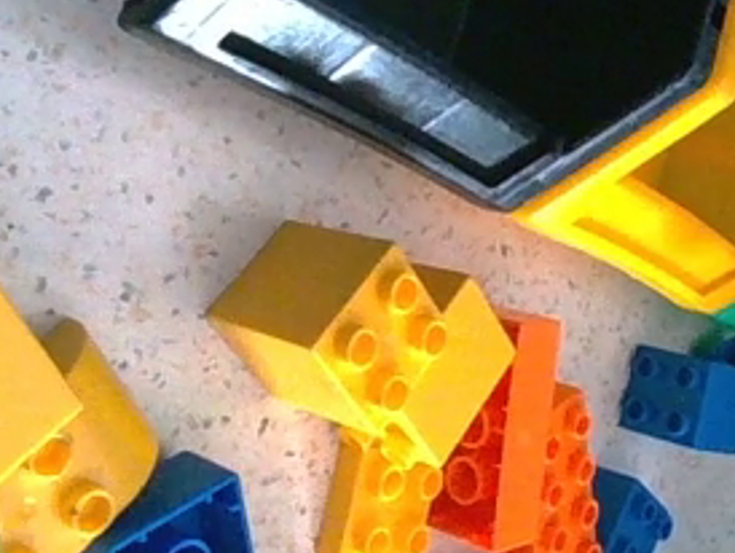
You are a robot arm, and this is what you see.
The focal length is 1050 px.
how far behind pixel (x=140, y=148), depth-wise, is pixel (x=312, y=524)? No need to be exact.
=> ~0.06 meters
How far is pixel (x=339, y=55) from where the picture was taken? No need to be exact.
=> ~0.21 meters
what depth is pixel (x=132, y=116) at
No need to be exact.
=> ~0.23 meters
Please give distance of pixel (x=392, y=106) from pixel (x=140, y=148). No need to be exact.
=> ~0.06 meters
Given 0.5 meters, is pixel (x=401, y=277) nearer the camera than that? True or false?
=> true
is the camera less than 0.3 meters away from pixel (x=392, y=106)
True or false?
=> true
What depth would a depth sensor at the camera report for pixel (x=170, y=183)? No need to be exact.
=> ~0.24 meters
